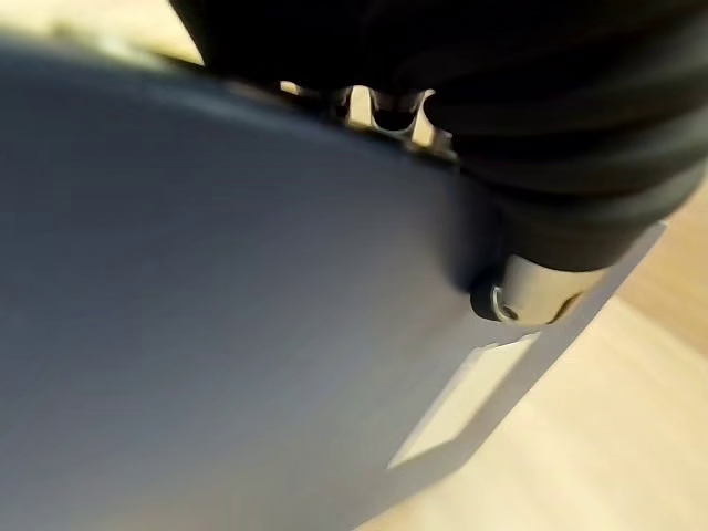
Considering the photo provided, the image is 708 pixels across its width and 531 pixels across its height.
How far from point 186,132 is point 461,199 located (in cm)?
5.8

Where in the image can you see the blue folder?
[222, 331]

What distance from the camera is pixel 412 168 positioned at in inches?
2.71

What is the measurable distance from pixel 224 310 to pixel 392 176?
0.041 meters

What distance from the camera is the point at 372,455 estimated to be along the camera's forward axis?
144 millimetres

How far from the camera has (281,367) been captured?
0.084 metres

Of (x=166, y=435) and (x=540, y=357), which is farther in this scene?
(x=540, y=357)

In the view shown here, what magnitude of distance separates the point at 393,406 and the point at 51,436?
9.5 centimetres

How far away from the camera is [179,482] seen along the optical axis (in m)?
0.090

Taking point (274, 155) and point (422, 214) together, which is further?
point (422, 214)

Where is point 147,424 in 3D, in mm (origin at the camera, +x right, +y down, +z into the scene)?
(-44, 30, 73)

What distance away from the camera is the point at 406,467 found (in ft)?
0.574

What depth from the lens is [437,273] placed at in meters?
0.092

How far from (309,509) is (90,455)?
3.99 inches

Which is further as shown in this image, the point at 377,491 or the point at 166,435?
the point at 377,491

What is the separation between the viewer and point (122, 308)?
0.056m

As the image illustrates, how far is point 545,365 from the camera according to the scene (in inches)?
7.32

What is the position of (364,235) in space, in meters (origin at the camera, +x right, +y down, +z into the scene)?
(0.001, -0.010, 0.072)
